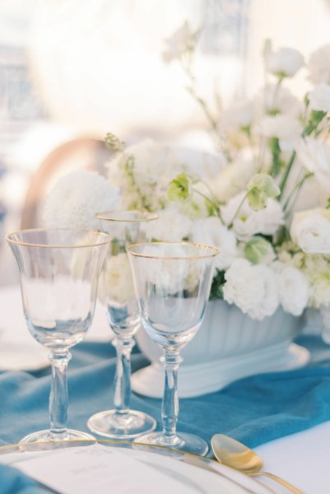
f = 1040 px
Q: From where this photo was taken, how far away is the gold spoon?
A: 34.3 inches
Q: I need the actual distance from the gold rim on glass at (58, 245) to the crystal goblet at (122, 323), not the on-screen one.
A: 5.5 inches
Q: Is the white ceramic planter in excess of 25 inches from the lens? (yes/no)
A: yes
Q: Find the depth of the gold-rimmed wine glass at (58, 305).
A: 34.6 inches
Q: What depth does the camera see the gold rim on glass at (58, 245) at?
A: 34.8 inches
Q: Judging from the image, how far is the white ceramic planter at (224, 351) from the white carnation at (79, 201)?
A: 9.0 inches
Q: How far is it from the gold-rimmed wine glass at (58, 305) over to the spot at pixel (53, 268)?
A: 1.2 inches
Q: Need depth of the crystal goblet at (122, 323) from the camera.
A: 39.1 inches
